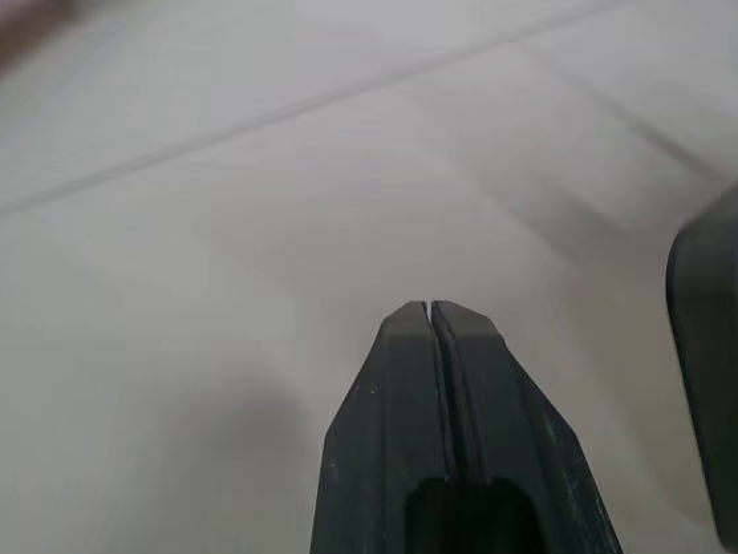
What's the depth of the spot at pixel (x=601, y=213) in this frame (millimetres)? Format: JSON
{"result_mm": 195}
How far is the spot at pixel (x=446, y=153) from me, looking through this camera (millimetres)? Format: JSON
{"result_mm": 204}
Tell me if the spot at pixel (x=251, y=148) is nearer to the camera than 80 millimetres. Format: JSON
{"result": false}
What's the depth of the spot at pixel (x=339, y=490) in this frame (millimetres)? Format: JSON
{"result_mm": 59}
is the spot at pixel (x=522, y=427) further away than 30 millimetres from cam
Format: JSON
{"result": true}
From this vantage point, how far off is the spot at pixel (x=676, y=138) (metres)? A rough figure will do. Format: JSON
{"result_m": 0.24}
